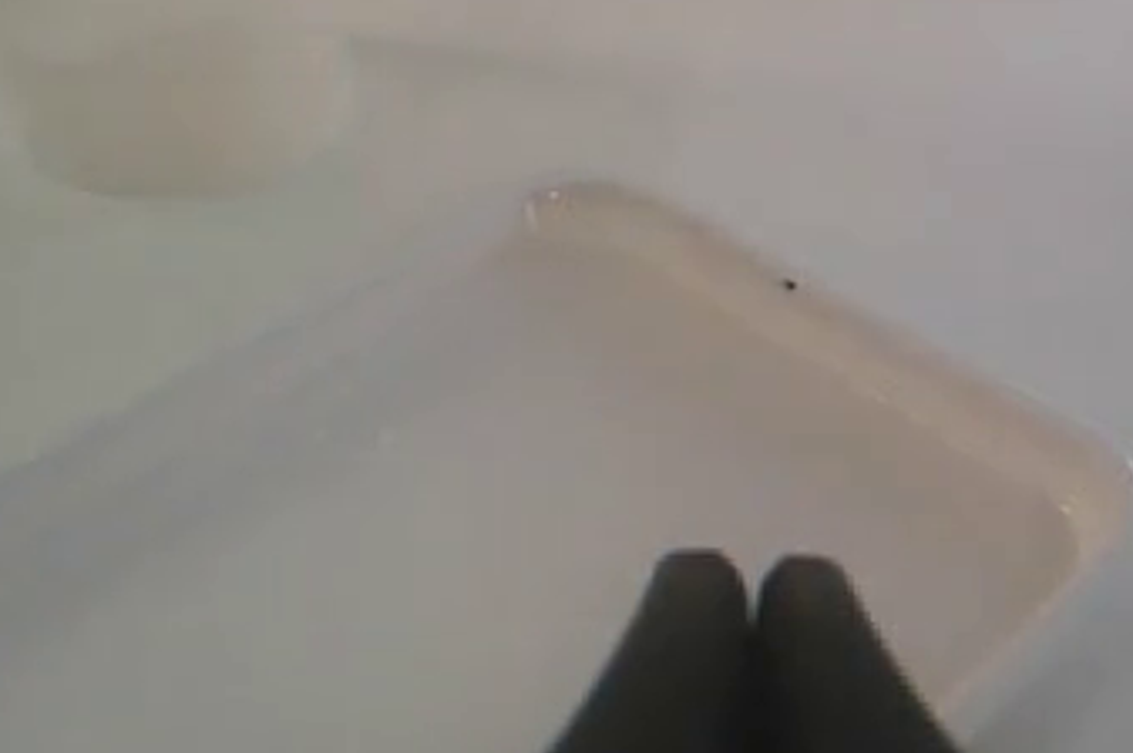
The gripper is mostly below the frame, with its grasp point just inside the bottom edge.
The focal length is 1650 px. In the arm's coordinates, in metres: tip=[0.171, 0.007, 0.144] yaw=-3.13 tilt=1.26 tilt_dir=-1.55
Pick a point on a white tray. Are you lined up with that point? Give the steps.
White tray: pixel (270, 623)
Spot straight below the gripper: below the picture
Offset right in the picture ≈ -0.082 m
Offset up in the picture ≈ 0.120 m
Picture right, in the arm's axes = (cos(yaw), sin(yaw)) = (cos(-3.13), sin(-3.13)) = (-1.000, -0.012)
Picture up, in the arm's axes = (-sin(yaw), cos(yaw)) = (0.012, -1.000)
Move = offset right × picture right + offset up × picture up = -0.082 × (-1.000, -0.012) + 0.120 × (0.012, -1.000) = (0.083, -0.119) m
Goal = tip + move = (0.171, 0.007) + (0.083, -0.119) = (0.254, -0.112) m
Length of the move = √(0.083² + (-0.119)²) = 0.145 m
Lined up (within 0.02 m)? 0.145 ≥ 0.02, so no
